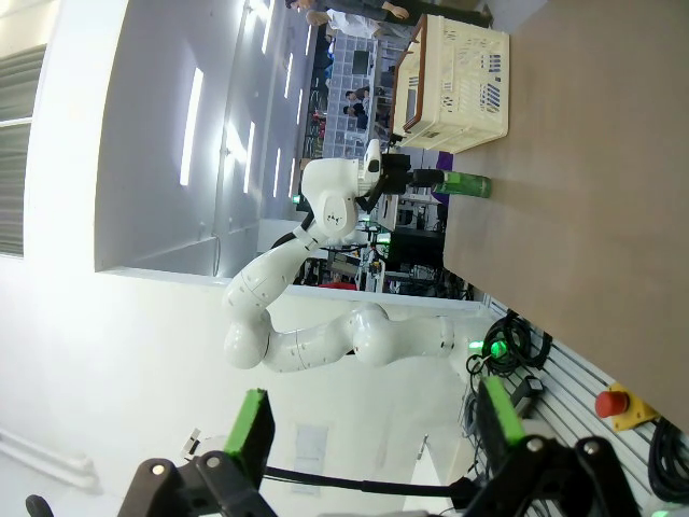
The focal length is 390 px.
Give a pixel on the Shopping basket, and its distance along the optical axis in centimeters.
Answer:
(452, 86), 72.5 centimeters

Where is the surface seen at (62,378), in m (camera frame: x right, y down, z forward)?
(-1.881, 0.762, 2.052)

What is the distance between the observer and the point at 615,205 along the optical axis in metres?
0.409

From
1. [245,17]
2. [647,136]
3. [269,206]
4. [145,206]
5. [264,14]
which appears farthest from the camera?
[269,206]

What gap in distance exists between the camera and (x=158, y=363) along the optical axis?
79.27 inches

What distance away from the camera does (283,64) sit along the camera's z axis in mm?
5641

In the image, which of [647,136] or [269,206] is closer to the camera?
[647,136]

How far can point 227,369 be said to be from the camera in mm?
2012

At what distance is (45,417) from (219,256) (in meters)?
2.630

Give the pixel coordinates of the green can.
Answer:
[464, 184]

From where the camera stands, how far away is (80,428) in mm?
2117

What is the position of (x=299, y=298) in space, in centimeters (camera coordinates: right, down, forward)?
(-21.6, 17.0, 195.2)

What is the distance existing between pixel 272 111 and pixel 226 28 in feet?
7.294

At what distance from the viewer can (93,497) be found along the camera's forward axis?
2.239 m

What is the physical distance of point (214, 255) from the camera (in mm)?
4171

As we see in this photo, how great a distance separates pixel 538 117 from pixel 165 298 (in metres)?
1.937

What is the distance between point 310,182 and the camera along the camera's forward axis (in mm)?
829

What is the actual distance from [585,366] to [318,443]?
1.816 metres

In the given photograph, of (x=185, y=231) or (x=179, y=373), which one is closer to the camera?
(x=179, y=373)
